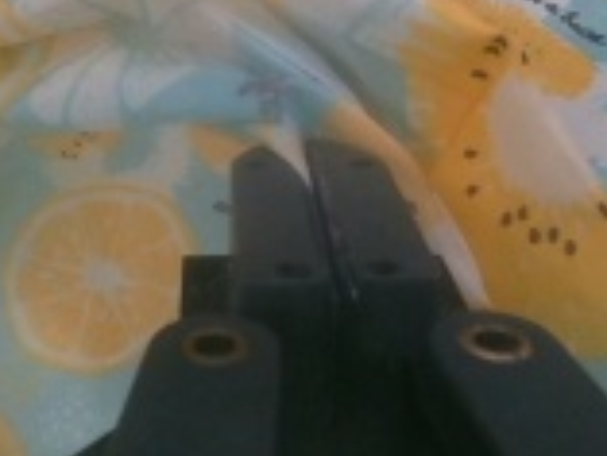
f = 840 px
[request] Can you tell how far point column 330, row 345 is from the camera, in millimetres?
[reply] 83 millimetres
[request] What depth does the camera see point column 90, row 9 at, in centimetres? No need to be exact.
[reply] 16 centimetres
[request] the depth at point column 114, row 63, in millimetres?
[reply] 161 millimetres
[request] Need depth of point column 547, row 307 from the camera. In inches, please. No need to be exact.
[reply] 5 inches
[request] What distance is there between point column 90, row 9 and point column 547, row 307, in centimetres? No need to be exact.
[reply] 10 centimetres
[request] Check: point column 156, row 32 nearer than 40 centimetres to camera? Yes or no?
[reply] yes
